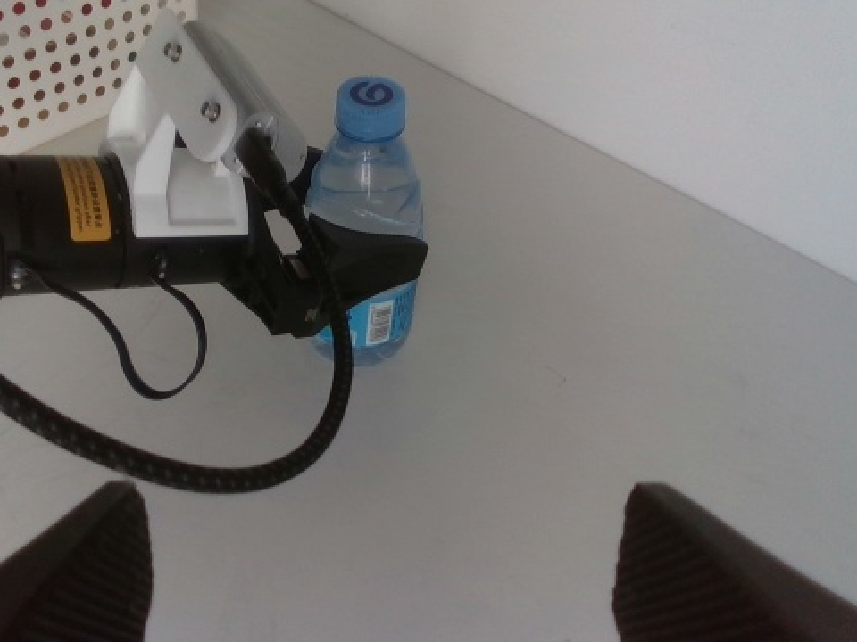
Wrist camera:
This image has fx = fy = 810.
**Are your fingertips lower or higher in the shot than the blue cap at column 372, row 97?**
Lower

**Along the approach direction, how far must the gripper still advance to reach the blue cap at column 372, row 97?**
0.283 m

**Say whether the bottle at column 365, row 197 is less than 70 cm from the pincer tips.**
Yes

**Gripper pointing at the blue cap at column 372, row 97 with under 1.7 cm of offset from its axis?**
No

